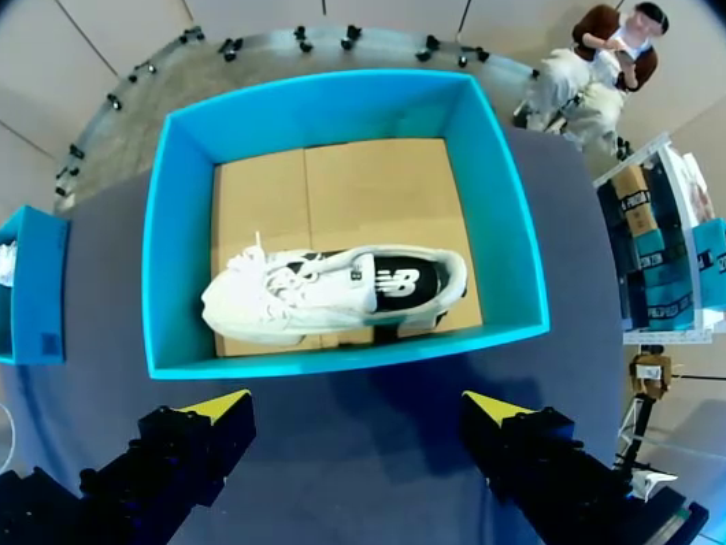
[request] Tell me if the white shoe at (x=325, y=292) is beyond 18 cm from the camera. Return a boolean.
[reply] True
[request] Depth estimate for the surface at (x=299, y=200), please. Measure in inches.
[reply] 14.9 in.
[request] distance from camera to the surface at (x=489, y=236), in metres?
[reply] The camera is 0.314 m from the surface at (x=489, y=236).
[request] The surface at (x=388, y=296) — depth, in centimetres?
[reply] Estimated at 31.3 cm.
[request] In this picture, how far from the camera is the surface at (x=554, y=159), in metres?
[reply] Around 0.417 m.
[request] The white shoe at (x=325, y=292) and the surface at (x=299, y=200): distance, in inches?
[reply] Around 6.9 in, point to point.
